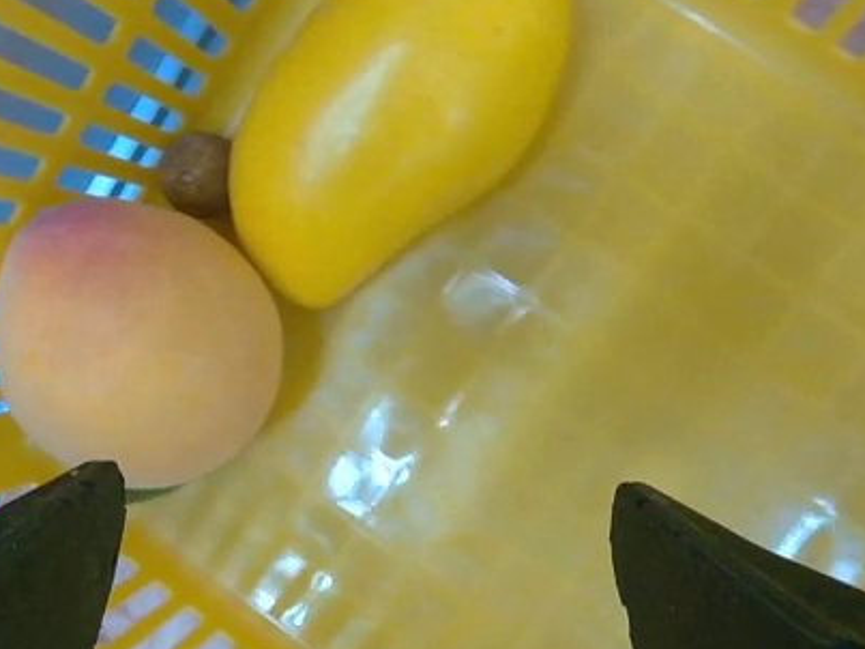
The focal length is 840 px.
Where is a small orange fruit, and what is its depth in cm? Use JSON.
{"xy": [134, 340], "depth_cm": 21.3}
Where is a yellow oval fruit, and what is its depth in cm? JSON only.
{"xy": [398, 93], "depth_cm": 21.2}
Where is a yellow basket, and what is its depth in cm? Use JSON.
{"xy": [698, 297], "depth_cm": 25.5}
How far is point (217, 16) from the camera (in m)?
0.248
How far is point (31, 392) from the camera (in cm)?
21.7
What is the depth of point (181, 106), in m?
0.262
